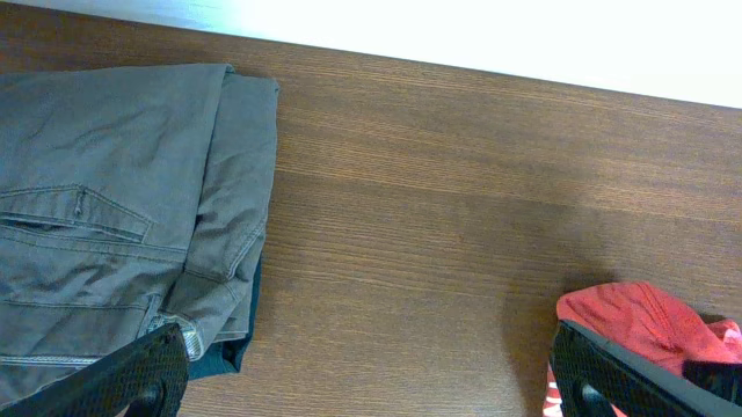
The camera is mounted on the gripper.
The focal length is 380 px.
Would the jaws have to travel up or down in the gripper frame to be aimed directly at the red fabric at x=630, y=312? In gripper coordinates, the vertical direction toward the red fabric at x=630, y=312 is down.
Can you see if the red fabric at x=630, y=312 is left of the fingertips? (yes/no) No.
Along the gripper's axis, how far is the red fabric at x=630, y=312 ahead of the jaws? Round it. Along the tool axis, the red fabric at x=630, y=312 sits beyond the tool tip by 19 cm.
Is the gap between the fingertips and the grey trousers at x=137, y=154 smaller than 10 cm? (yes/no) No.
